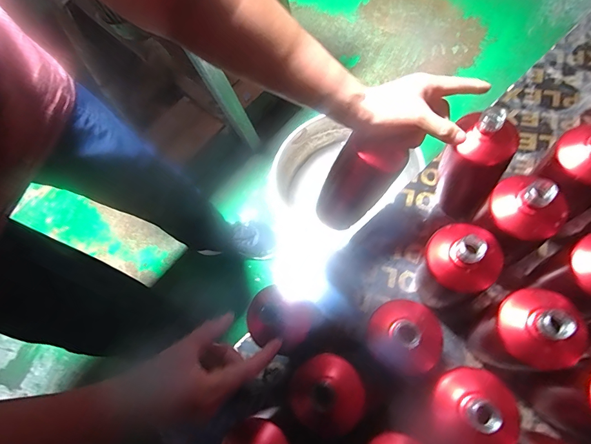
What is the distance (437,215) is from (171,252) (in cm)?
76.0

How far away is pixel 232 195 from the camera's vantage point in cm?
104.9

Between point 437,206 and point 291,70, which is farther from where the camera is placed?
point 437,206

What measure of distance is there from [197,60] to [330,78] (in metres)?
0.514

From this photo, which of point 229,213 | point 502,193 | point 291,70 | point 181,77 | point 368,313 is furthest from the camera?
point 181,77

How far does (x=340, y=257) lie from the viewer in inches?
24.27

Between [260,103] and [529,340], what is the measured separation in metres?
0.974

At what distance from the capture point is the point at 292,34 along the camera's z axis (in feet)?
1.128

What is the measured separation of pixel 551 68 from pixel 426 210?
36.1cm

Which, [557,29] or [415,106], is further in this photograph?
[557,29]

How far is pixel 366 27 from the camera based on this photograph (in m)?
1.220

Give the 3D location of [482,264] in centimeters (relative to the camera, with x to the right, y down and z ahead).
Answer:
(20.2, 4.6, 38.8)

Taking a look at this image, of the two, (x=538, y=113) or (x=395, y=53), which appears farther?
(x=395, y=53)

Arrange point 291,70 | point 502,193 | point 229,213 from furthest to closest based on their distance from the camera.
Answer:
point 229,213 > point 502,193 > point 291,70

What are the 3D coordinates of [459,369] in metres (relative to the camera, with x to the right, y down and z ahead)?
(0.171, 0.154, 0.375)

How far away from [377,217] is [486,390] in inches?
13.10

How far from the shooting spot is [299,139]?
87.8cm

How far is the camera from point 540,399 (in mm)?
452

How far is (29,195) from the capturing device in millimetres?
1209

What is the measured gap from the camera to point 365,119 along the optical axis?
0.394 meters

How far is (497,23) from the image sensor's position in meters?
1.092

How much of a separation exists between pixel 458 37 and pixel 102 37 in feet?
4.251

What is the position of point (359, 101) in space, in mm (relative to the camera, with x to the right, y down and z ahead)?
(68, -129, 385)
